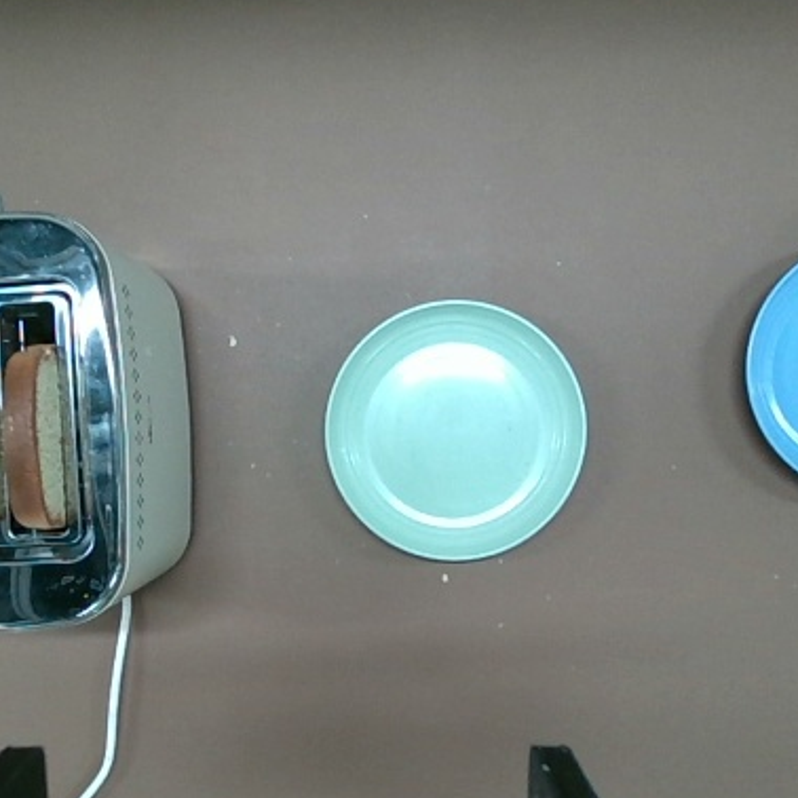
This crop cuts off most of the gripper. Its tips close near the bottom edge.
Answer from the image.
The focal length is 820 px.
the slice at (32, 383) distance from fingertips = 0.338 metres
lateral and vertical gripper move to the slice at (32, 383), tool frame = left by 0.159 metres, then up by 0.077 metres
